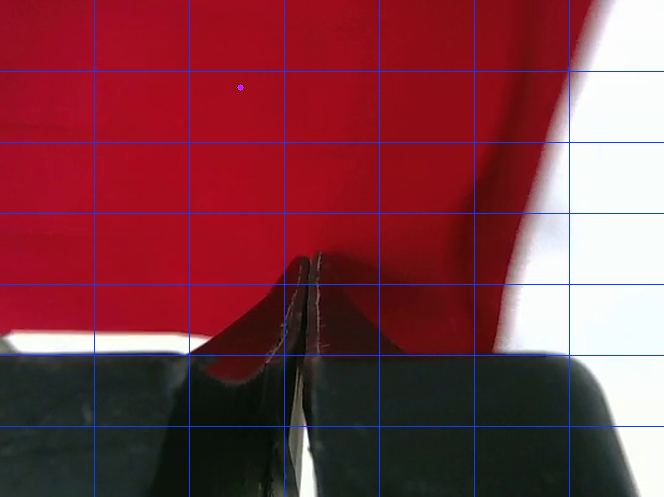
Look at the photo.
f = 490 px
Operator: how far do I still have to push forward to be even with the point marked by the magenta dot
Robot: 5.8 cm.
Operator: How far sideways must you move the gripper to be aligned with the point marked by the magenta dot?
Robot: 2.5 cm to the left.
